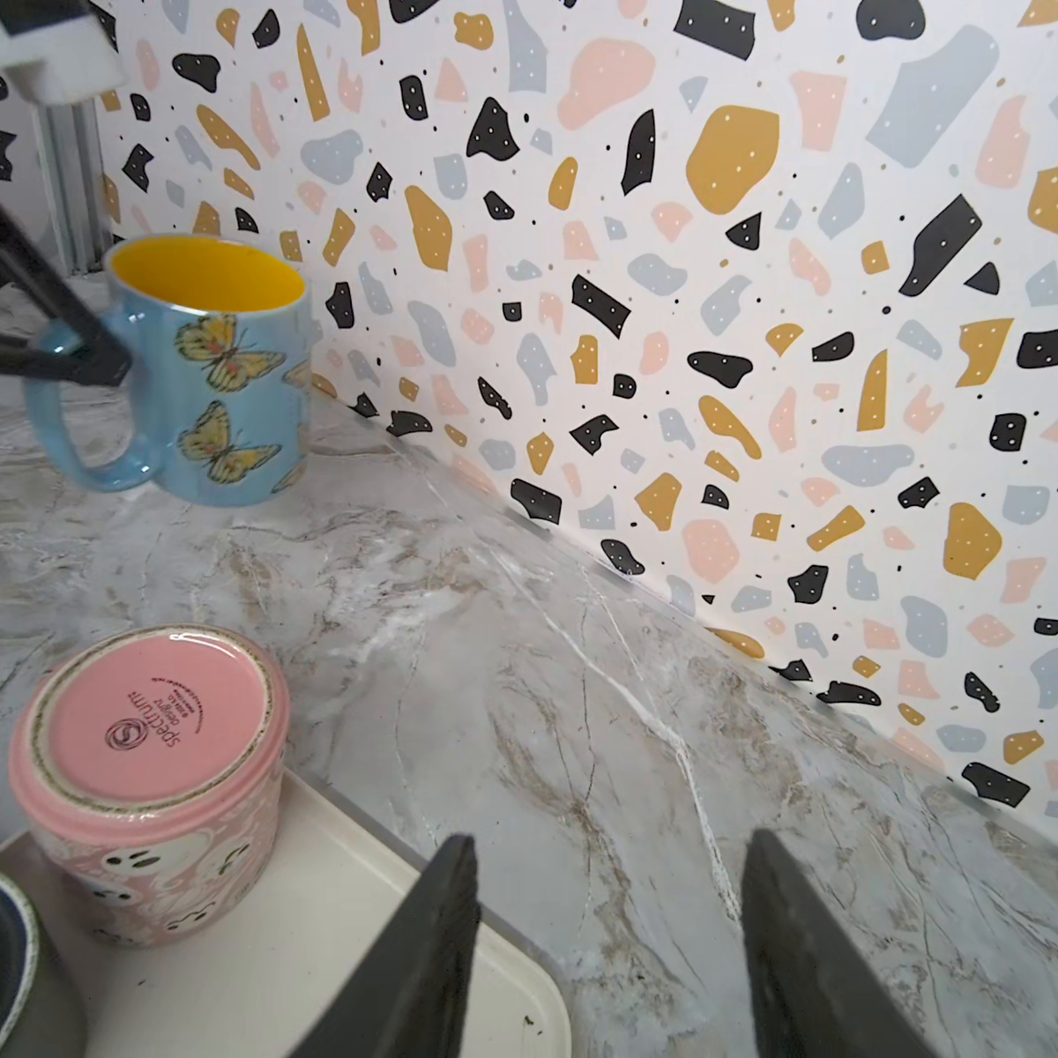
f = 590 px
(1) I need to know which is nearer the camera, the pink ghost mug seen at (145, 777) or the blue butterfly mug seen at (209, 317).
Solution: The pink ghost mug
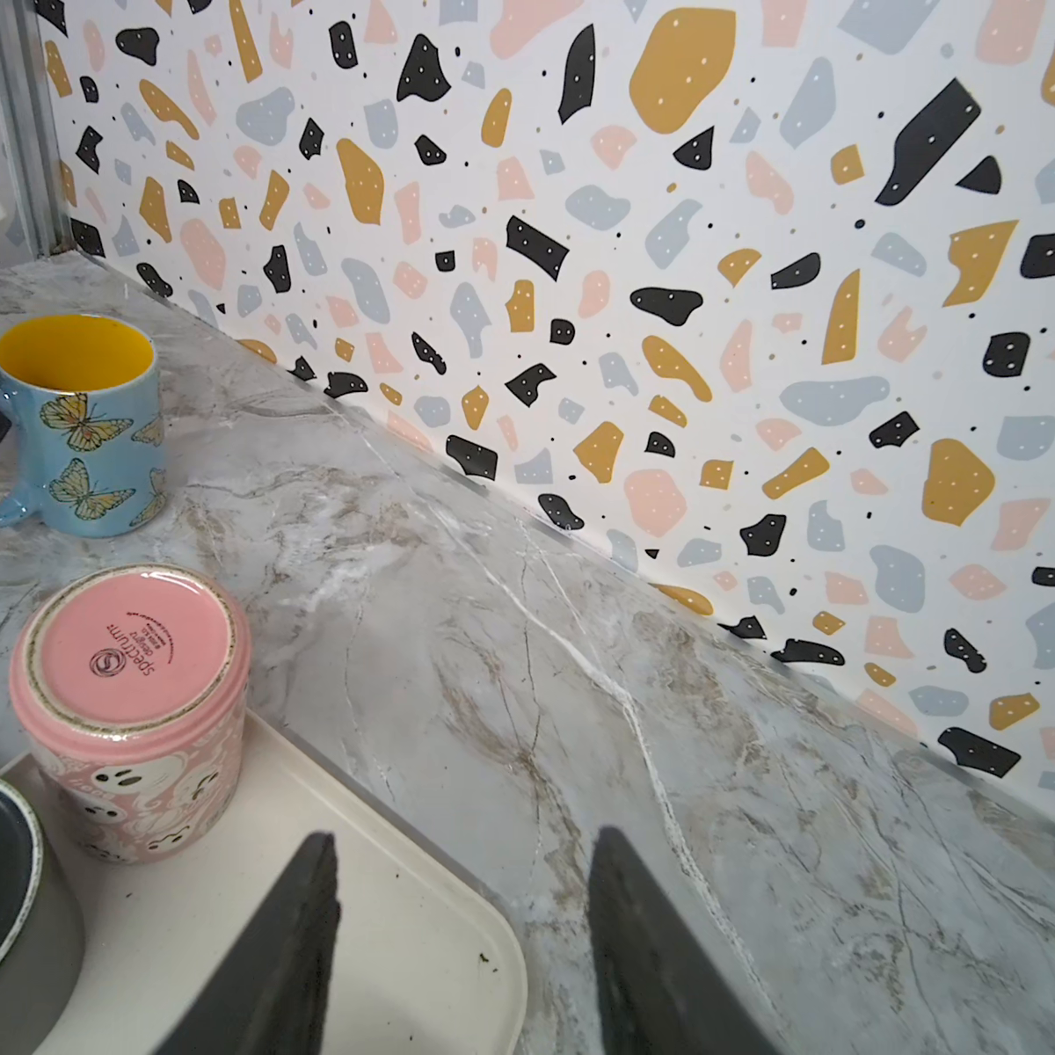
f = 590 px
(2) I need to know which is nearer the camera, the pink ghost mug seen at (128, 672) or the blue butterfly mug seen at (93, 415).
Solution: The pink ghost mug
